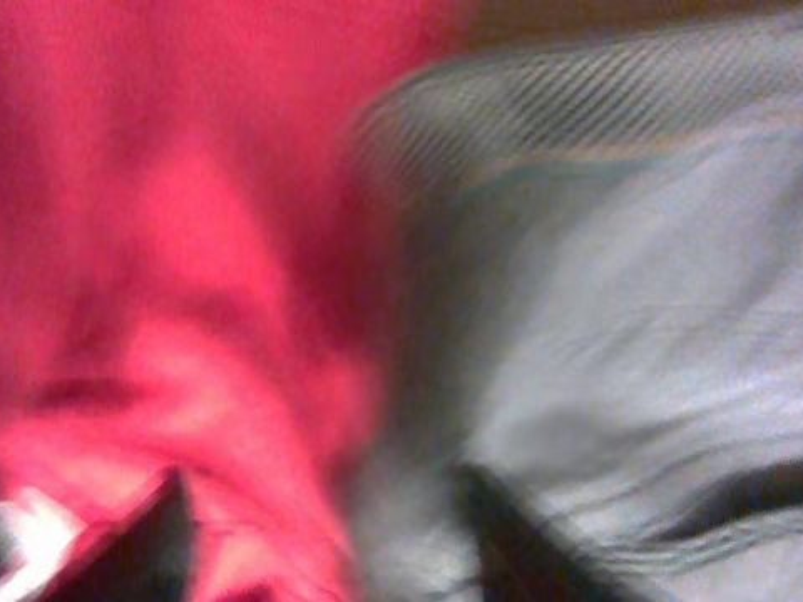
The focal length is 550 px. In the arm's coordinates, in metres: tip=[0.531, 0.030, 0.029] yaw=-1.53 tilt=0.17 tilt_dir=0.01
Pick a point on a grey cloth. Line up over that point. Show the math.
Grey cloth: at (626, 174)
Where the gripper would land: (331, 420)
Gap right in the picture ≈ 0.062 m
Gap up in the picture ≈ 0.054 m
Picture right, in the arm's axes = (cos(yaw), sin(yaw)) = (cos(-1.53), sin(-1.53)) = (0.041, -0.999)
Picture up, in the arm's axes = (-sin(yaw), cos(yaw)) = (0.999, 0.041)
Move = gap right · picture right + gap up · picture up = 0.062 · (0.041, -0.999) + 0.054 · (0.999, 0.041) = (0.056, -0.060) m
Target = tip + move = (0.531, 0.030) + (0.056, -0.060) = (0.587, -0.030) m
Length of the move = √(0.056² + (-0.060)²) = 0.082 m
Lined up before the move (within 0.02 m)? 0.082 ≥ 0.02, so no
